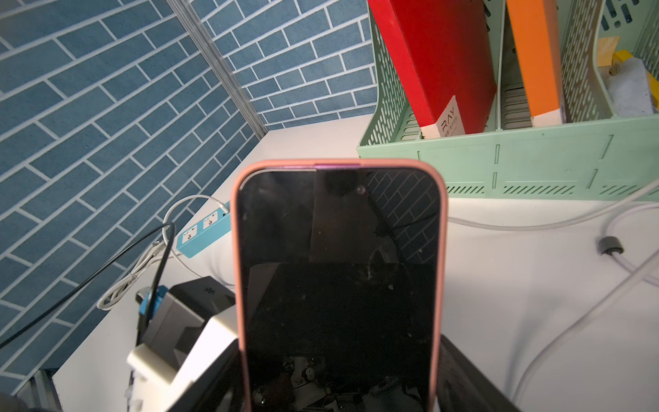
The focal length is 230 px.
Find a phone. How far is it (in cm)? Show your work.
Position in the image: (339, 229)
Opposite edges: (235, 285), (442, 285)
Span in pixels = 442 − 235 = 207 px
Physical span ≈ 7.4 cm
Distance from the camera = focal length × physical span ÷ span in pixels = 230 × 7.4 ÷ 207 = 8.2 cm
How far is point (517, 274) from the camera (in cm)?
23.0
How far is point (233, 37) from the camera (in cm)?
60.2
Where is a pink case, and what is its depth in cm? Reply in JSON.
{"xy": [298, 163], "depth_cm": 7.8}
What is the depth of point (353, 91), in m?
0.57
